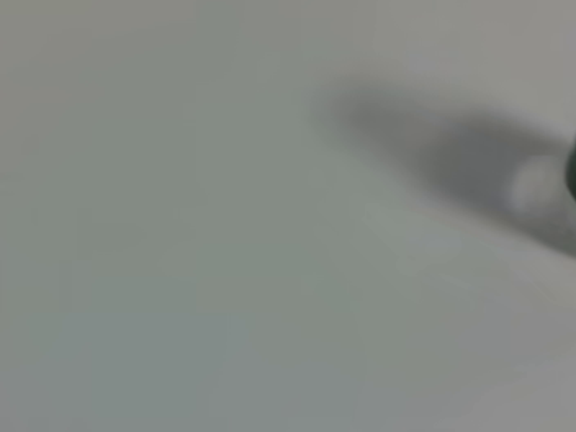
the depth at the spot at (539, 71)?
Its depth is about 511mm.
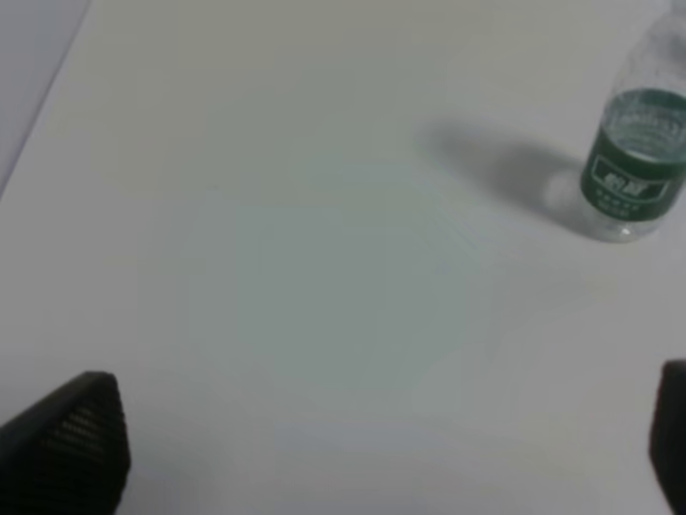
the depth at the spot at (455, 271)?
Its depth is about 420mm.
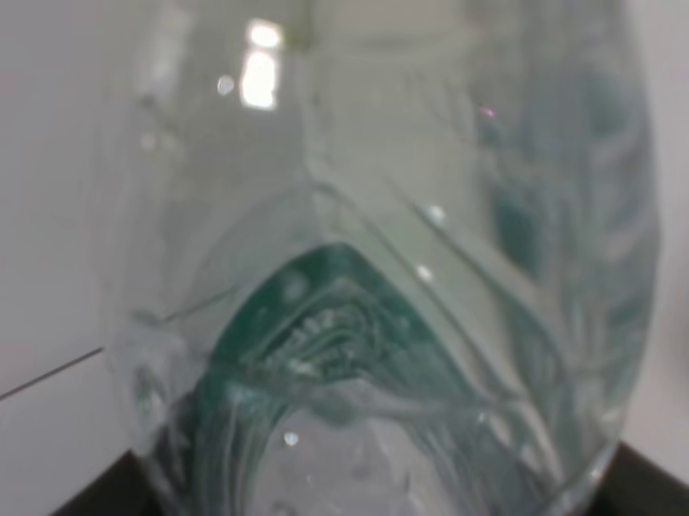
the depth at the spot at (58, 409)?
Its depth is about 344mm.
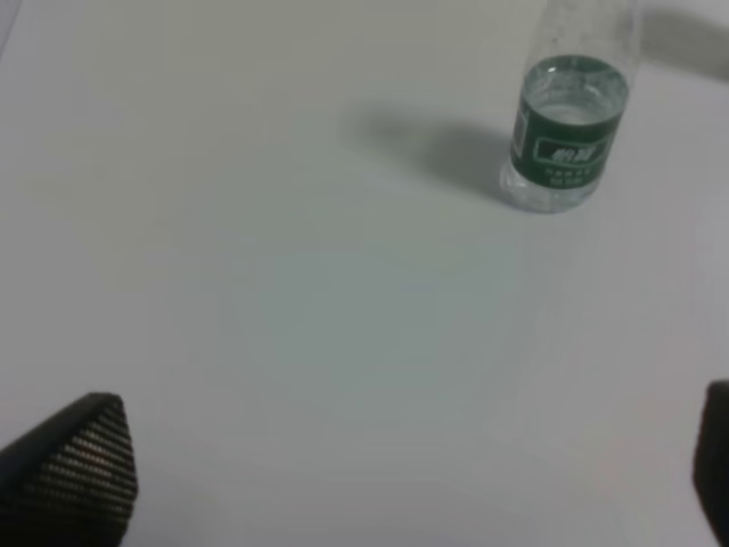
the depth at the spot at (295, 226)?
Its depth is about 454mm.
